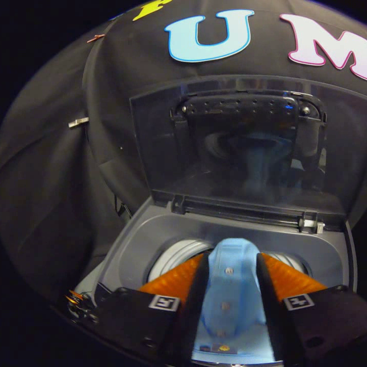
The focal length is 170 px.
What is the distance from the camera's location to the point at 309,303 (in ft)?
0.130

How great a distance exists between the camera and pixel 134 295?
0.068 metres

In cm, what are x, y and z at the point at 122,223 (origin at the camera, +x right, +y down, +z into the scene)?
(-42.9, 29.2, 106.6)

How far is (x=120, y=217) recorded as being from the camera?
104.2cm

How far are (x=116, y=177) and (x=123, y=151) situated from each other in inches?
7.55

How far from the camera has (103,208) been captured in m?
0.935

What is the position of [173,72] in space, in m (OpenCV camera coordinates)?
(-0.071, -0.427, 0.451)

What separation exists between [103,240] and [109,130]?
0.777m

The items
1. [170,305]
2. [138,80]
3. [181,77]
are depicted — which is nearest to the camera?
[170,305]

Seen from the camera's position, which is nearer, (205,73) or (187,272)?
(187,272)

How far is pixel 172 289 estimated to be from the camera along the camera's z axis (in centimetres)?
8.7

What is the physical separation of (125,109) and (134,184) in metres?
0.460

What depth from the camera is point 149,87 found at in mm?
522

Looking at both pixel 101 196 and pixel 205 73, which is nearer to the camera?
pixel 205 73

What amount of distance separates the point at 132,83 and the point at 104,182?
60.1cm

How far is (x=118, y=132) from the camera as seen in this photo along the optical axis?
2.366ft

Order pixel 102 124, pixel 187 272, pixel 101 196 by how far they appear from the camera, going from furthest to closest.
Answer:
pixel 101 196 → pixel 102 124 → pixel 187 272

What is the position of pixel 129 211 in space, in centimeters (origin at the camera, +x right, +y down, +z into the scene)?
(-37.0, 19.9, 105.9)

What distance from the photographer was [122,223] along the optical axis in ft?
3.503

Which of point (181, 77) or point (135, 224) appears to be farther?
point (181, 77)

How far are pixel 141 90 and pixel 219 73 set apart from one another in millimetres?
310

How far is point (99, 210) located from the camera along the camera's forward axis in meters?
0.915

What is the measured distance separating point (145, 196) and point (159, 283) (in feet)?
2.848
